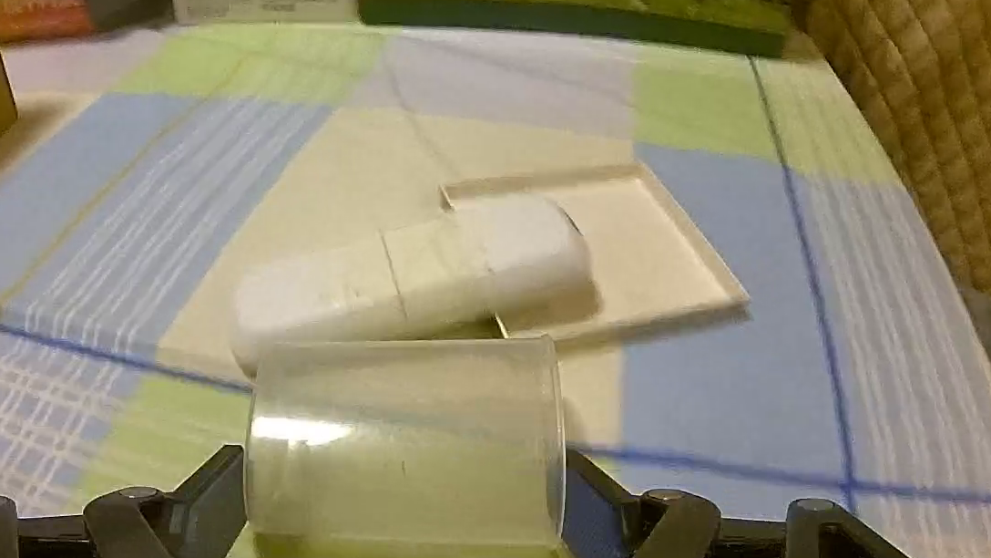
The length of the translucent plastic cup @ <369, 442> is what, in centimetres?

It's 6.2 cm long.

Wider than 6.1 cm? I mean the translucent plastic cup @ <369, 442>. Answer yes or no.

No.

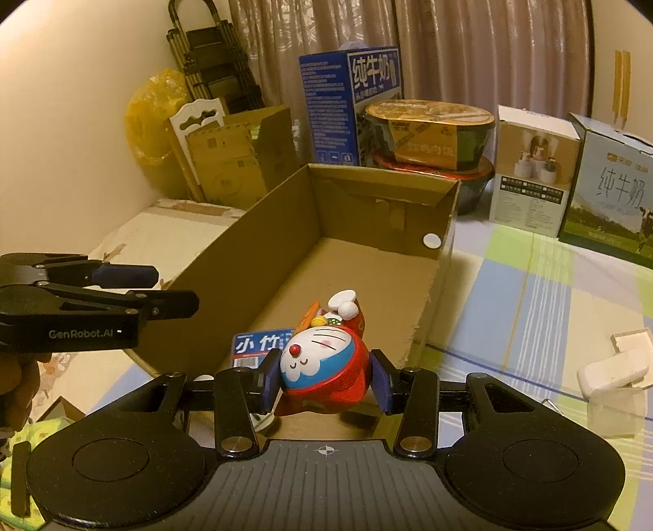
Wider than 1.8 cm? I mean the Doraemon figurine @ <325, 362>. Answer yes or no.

Yes.

